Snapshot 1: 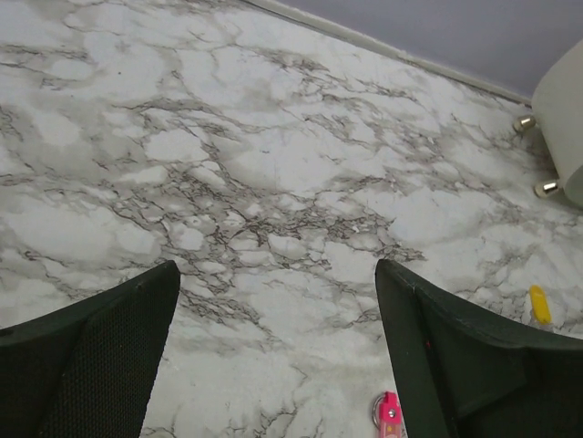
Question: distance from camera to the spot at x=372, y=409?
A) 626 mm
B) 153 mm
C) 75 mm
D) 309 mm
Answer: D

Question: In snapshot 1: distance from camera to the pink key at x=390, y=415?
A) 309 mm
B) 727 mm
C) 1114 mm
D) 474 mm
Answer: A

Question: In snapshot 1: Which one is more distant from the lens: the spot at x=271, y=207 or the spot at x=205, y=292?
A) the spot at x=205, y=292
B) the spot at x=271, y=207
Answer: B

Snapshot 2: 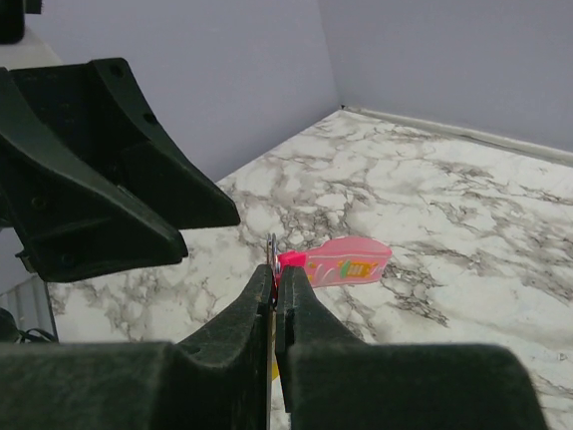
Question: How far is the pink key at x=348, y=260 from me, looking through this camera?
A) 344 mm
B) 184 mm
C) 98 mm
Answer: B

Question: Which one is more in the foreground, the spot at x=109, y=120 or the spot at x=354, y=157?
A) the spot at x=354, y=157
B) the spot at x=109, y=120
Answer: B

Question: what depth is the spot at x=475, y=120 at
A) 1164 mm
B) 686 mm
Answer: B

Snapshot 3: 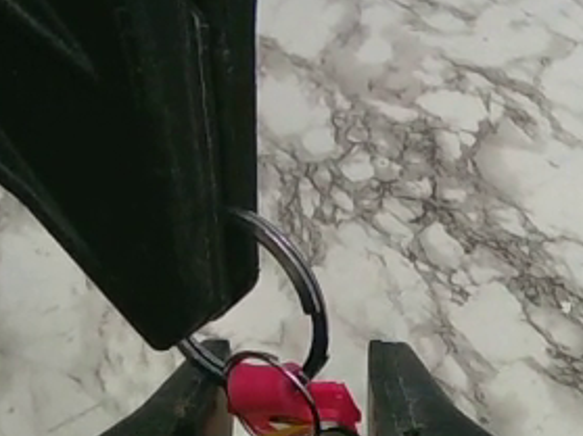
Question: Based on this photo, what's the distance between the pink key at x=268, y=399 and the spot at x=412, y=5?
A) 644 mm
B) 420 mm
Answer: A

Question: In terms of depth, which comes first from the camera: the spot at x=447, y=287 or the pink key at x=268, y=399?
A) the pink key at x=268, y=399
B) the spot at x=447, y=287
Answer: A

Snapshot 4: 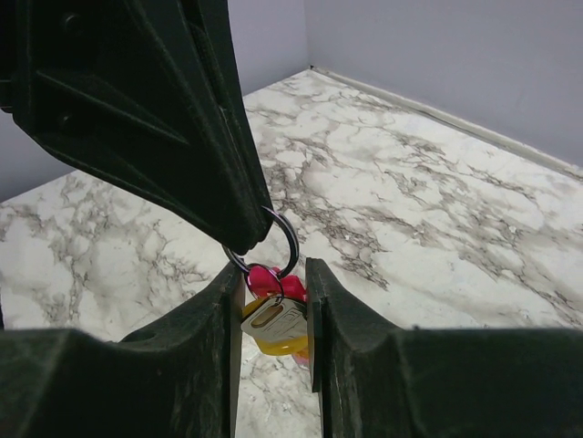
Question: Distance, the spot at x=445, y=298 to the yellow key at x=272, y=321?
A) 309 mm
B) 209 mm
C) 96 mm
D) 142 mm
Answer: A

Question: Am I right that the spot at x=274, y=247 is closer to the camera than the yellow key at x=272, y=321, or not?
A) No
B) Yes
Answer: A

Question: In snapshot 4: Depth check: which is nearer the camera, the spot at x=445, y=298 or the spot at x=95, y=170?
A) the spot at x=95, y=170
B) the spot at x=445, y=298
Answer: A

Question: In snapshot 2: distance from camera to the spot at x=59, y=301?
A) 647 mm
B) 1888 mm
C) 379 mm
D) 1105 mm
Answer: A

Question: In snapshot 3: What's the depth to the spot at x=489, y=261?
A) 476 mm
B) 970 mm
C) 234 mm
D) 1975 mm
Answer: A

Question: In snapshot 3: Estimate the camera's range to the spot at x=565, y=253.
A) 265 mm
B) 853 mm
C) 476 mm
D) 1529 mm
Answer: C

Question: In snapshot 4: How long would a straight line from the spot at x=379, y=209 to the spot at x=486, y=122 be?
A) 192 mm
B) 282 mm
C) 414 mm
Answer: B

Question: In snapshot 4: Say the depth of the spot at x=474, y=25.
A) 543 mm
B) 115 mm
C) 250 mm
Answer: A

